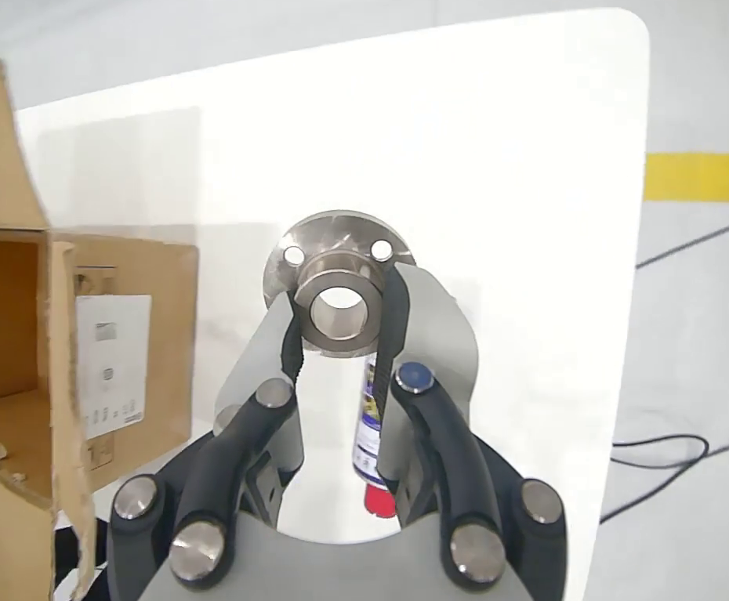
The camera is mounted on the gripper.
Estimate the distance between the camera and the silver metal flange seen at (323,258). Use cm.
12.5 centimeters.
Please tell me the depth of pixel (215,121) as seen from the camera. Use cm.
40.2 centimeters.
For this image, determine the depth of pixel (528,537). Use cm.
6.6 centimeters.
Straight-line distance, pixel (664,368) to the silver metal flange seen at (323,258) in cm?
89.7 centimeters.
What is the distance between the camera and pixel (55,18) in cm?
131.1 centimeters.
